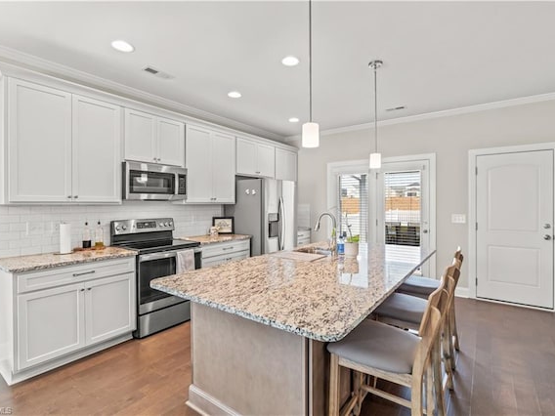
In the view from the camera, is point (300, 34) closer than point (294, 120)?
Yes

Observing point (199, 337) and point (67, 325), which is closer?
point (199, 337)

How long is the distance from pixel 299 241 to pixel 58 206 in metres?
3.53

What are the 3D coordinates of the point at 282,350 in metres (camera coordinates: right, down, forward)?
(0.03, 0.71, 1.55)

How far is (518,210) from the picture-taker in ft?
13.0

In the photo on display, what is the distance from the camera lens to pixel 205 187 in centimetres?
422

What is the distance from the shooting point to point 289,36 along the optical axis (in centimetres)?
247

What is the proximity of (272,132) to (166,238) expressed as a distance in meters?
2.87

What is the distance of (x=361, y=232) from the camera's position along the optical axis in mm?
5208

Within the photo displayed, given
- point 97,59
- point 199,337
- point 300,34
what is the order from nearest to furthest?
point 199,337
point 300,34
point 97,59

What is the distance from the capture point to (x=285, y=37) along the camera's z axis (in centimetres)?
249

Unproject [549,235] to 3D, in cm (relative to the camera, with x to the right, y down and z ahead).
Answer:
(336, 34, 377)

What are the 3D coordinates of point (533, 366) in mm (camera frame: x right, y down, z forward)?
(2097, 1302, 2507)

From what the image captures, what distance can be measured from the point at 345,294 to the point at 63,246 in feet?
8.71

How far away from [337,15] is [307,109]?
85.1 inches

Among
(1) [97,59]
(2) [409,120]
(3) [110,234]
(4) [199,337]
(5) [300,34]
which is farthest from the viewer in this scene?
(2) [409,120]

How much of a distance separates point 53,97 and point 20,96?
9.4 inches

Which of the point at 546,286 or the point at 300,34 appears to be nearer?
the point at 300,34

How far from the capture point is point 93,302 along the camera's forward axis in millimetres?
2752

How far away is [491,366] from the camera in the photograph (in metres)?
2.51

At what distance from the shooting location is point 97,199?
3.08 m

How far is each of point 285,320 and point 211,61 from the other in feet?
8.45

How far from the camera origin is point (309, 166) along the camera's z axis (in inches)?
230
